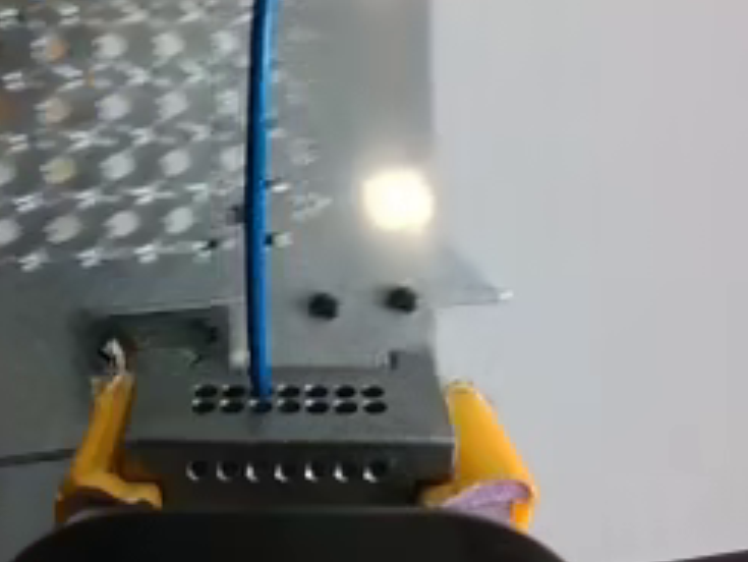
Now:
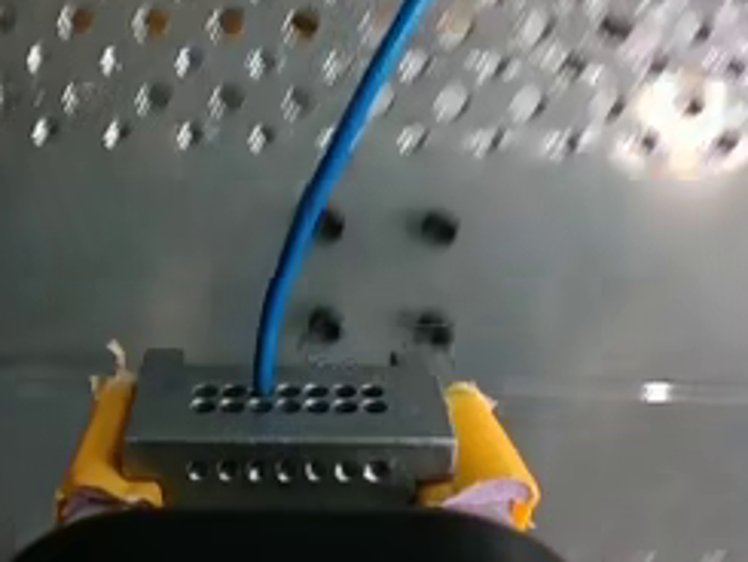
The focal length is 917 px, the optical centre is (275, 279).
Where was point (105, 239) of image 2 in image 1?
out of view
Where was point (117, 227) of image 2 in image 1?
out of view
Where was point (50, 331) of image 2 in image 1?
out of view
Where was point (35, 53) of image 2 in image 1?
out of view
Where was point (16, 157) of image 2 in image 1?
out of view
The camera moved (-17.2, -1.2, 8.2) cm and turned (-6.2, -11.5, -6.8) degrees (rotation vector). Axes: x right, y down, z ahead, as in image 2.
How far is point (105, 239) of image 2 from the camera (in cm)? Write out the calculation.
Match in image 1: out of view, so can't triangulate
Estimated depth ≈ 25.8 cm
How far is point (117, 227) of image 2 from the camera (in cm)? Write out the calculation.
Match in image 1: out of view, so can't triangulate
Estimated depth ≈ 25.7 cm
